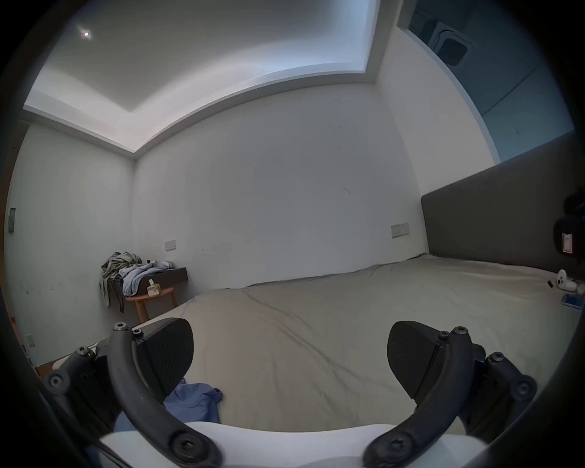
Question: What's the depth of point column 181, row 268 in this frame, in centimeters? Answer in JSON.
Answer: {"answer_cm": 145.2}

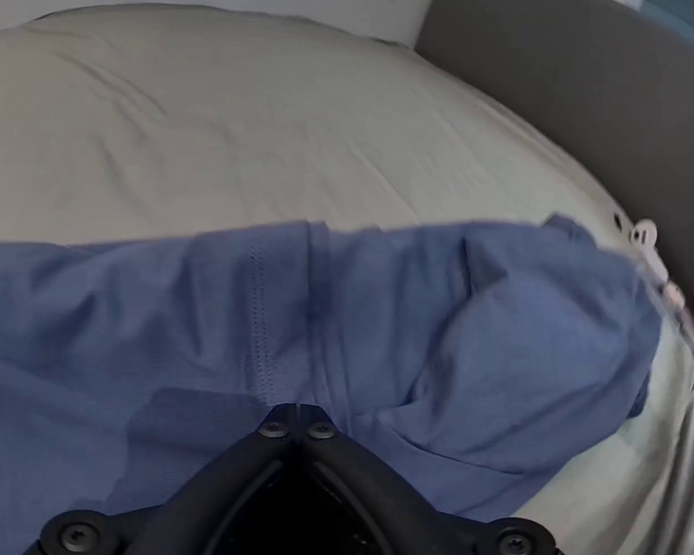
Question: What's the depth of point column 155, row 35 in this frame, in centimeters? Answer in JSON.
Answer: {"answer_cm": 38.3}

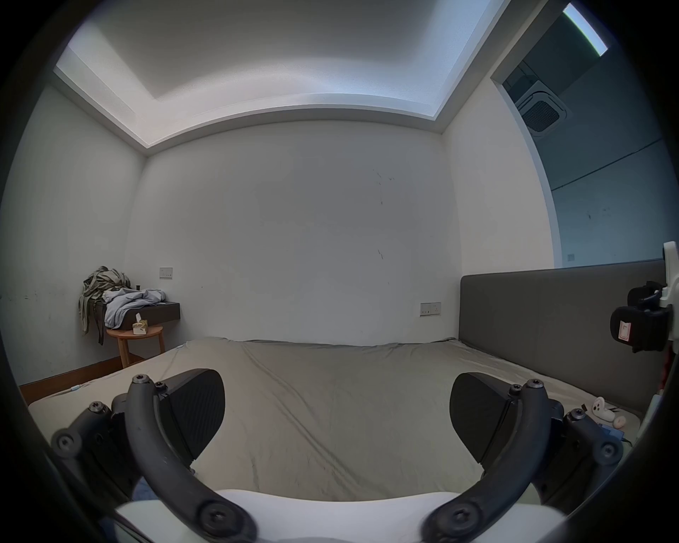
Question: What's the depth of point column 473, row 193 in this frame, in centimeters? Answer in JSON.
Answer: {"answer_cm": 121.8}

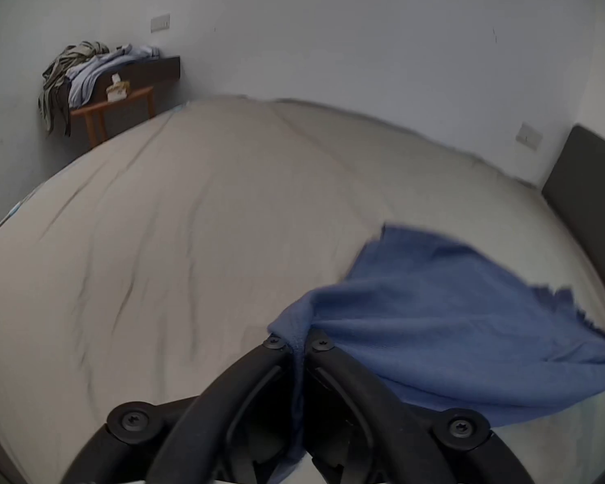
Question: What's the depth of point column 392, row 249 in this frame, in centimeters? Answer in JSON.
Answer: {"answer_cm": 34.5}

